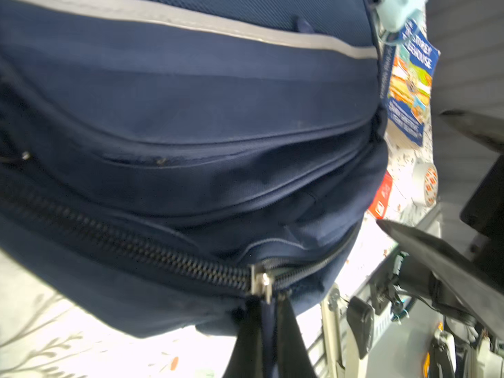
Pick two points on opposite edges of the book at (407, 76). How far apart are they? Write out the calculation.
True size ≈ 17.5 cm
Edge pixels: (398, 130), (414, 36)
Size in pixels = √((414 - 398)² + (130 - 36)²) = 95 px
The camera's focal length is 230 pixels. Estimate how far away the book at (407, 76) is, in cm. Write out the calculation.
Distance = focal length × true size / size in pixels = 230 × 17.5 / 95 = 42.4 cm
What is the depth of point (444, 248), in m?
0.16
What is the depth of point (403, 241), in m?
0.13
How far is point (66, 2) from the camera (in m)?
0.07
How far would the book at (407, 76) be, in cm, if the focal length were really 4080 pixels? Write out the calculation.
Distance = focal length × true size / size in pixels = 4080 × 17.5 / 95 = 751.6 cm
